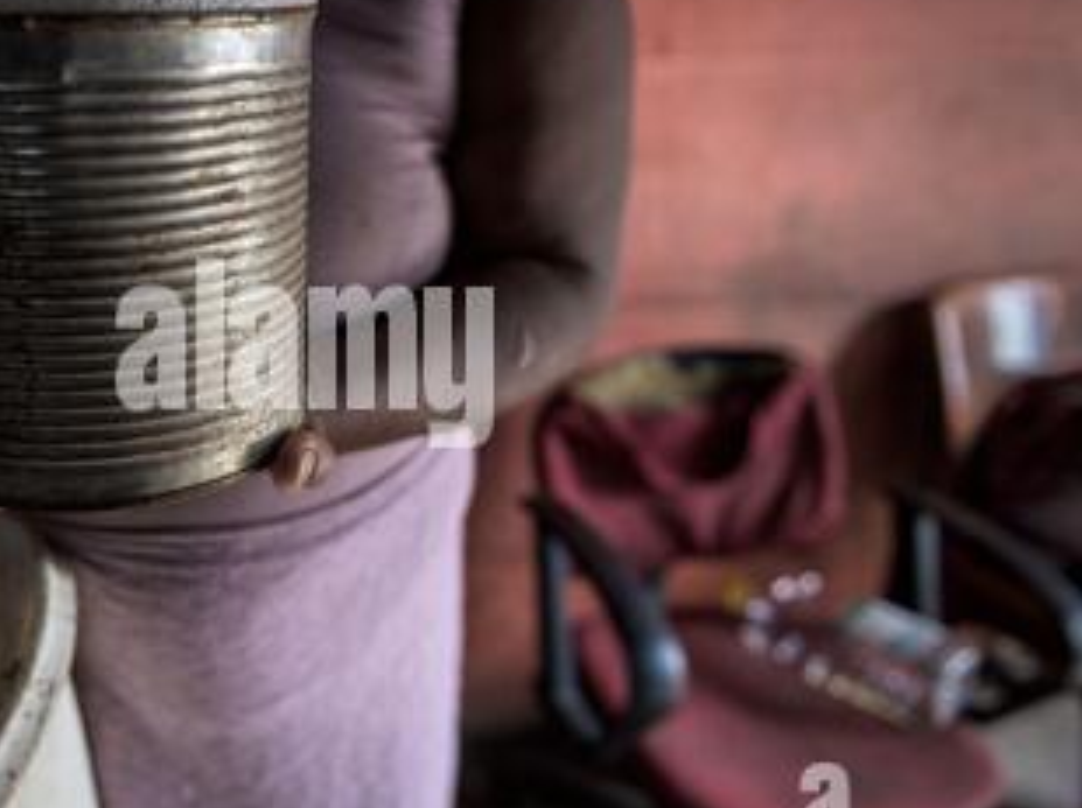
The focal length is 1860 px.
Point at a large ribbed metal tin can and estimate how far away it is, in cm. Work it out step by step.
Position in the image: (71, 236)
Edge pixels: (50, 508), (96, 15)
Span in the image = √((96 - 50)² + (508 - 15)²) = 495 px
Physical span ≈ 17.0 cm
Distance = focal length × physical span / span in the image = 1860 × 17.0 / 495 = 63.9 cm
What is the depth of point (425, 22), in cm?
80.8
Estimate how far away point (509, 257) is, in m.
0.858
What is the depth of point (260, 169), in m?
0.652
